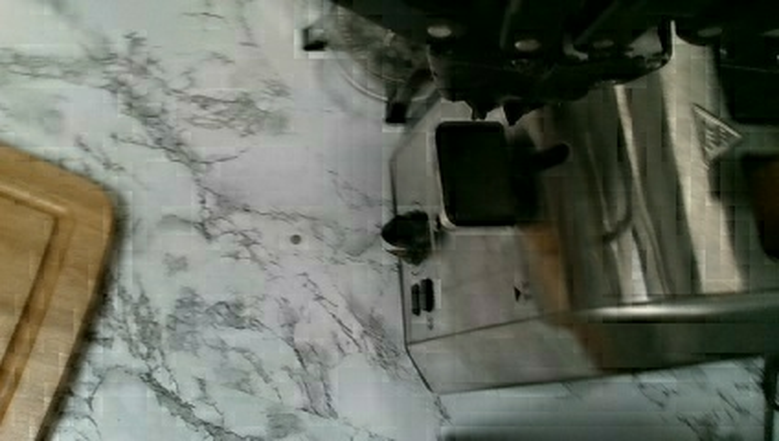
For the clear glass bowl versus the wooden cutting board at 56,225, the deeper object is the clear glass bowl.
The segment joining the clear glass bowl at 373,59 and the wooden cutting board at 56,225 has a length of 20cm.
